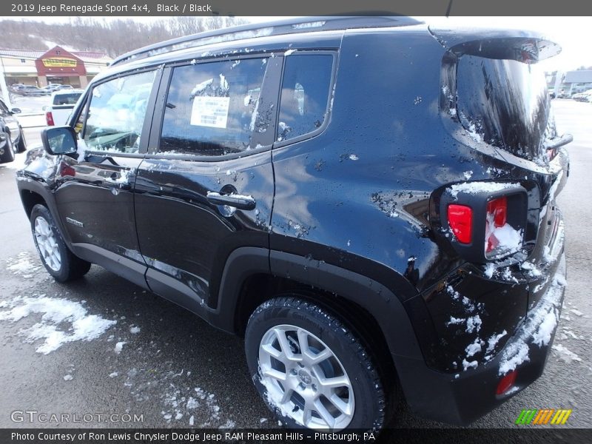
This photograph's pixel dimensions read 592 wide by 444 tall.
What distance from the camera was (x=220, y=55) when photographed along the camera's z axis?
2.12 m

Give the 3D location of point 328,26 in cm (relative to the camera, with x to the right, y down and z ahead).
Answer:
(15, -94, 183)

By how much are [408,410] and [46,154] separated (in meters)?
3.58

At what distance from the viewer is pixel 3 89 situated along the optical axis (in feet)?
92.8

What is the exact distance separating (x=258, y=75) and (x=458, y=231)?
125cm

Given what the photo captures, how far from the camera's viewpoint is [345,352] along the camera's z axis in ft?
5.43

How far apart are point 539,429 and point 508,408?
0.16 m

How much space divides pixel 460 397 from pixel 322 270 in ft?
2.40

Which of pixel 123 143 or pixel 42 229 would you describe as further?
pixel 42 229

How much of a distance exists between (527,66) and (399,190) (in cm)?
95

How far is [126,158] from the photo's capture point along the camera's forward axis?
2600mm

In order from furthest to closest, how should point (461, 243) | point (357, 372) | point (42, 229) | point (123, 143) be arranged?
point (42, 229)
point (123, 143)
point (357, 372)
point (461, 243)

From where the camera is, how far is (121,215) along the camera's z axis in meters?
2.70

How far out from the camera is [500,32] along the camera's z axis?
5.00ft

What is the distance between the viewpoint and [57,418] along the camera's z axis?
2.21 metres

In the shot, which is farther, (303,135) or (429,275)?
(303,135)

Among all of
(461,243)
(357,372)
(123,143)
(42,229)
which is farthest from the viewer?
(42,229)

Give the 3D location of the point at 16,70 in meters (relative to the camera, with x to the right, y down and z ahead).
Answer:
(-45.85, -24.84, 62.75)

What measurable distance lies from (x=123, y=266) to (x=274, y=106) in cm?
176

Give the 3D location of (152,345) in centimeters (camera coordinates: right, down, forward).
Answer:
(-106, 91, 280)

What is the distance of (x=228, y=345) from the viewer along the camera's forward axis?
2.80 meters

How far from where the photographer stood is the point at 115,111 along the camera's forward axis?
288 centimetres

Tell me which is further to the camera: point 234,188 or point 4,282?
point 4,282
